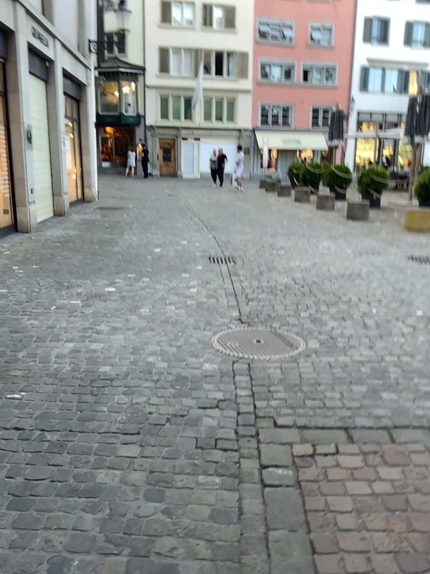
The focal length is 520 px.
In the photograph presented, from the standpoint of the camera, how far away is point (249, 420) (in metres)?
2.76

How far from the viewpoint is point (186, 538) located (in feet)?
6.13

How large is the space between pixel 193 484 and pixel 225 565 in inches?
18.3

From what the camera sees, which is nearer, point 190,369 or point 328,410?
point 328,410

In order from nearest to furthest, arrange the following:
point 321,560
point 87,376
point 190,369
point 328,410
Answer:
point 321,560
point 328,410
point 87,376
point 190,369

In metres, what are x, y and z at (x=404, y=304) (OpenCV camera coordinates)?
(1.76, 0.17, 4.81)

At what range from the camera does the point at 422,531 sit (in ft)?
6.26

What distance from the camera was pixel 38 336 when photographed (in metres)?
3.87

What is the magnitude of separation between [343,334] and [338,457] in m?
1.80

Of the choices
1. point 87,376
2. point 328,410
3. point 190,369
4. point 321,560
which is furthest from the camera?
point 190,369

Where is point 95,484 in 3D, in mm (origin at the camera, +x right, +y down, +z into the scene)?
(-491, 809, 2156)

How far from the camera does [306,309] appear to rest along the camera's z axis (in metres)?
4.75

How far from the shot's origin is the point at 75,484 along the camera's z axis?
2151 millimetres

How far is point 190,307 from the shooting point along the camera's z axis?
190 inches

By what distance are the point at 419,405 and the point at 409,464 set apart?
64cm

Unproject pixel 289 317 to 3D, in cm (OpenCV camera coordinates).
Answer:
(65, 26, 455)

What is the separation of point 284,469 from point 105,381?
132 centimetres

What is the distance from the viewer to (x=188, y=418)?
277 cm

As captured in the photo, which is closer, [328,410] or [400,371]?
[328,410]

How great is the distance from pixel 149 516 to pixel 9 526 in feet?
1.64

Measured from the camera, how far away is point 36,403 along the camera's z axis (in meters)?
2.85

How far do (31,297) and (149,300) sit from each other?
1.09 meters
